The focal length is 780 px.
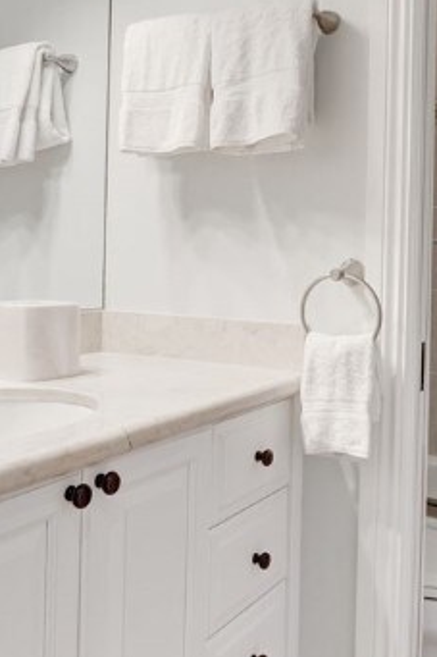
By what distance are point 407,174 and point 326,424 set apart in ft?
1.62

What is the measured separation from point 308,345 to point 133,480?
1.61ft

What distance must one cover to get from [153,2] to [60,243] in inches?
23.4

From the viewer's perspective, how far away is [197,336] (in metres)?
1.73

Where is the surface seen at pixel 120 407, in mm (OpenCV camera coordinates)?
(-150, 118, 1226)

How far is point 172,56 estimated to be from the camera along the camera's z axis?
1597 mm

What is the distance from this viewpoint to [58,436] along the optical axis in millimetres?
1019

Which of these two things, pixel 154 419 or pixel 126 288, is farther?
pixel 126 288

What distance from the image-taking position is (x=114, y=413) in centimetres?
118

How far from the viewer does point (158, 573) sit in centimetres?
119

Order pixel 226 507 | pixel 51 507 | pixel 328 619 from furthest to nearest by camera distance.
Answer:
pixel 328 619, pixel 226 507, pixel 51 507

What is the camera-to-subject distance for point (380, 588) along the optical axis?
5.09ft

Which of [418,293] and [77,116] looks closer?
[418,293]

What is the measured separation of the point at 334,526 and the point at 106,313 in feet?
2.34

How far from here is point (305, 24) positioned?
56.5 inches

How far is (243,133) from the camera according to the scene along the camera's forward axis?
1.50 meters

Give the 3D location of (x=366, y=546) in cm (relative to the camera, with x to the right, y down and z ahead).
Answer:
(29, 42, 156)

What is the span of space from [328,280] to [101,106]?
0.73 m

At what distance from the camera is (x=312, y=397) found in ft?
4.82

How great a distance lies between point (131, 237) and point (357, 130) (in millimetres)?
607

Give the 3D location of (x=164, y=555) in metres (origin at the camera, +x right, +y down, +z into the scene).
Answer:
(-0.08, 0.33, 1.20)

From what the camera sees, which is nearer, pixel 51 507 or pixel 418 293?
pixel 51 507

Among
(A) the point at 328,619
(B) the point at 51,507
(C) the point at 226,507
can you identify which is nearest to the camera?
(B) the point at 51,507
